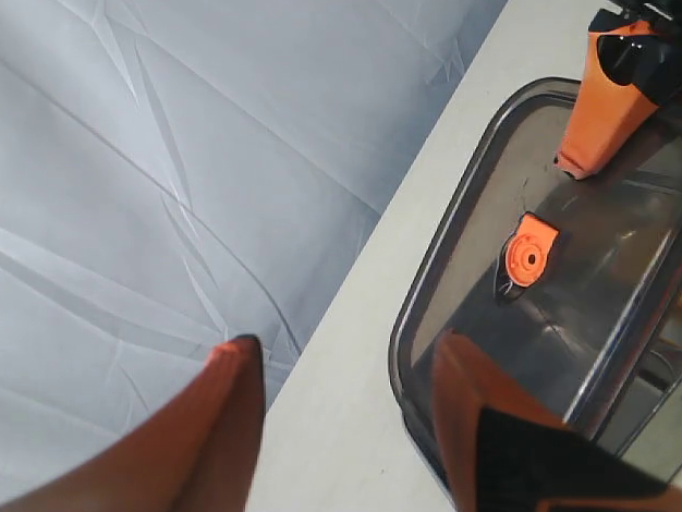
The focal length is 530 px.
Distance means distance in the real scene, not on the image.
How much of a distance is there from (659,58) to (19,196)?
56.8cm

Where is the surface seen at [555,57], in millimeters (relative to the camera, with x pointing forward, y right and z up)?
(583, 234, 218)

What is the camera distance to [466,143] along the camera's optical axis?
2.040 feet

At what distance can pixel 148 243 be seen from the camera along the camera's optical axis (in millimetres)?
617

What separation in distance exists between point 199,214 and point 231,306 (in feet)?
0.400

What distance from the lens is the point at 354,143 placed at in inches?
28.17

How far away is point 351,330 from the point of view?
58.6cm

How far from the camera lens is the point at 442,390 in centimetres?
11.1

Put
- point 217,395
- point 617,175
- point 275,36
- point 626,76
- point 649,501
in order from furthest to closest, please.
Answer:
1. point 275,36
2. point 617,175
3. point 626,76
4. point 217,395
5. point 649,501

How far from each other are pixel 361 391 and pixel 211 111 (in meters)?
0.360

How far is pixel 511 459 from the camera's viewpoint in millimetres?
73

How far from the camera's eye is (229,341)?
2.215 ft

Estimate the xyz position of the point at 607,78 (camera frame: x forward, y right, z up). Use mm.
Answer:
(226, 113, 75)

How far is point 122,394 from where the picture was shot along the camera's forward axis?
2.028 feet

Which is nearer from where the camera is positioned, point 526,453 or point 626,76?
point 526,453

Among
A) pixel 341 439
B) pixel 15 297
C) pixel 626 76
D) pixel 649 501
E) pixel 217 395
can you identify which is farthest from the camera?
pixel 15 297

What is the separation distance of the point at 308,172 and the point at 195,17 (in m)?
0.222

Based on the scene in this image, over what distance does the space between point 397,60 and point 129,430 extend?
57.6cm

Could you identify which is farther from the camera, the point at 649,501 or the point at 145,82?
the point at 145,82

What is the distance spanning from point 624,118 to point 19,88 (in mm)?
553

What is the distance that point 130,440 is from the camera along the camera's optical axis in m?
0.078

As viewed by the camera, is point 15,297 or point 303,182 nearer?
point 15,297

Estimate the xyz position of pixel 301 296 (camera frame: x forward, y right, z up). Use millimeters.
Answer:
(713, -53, -54)
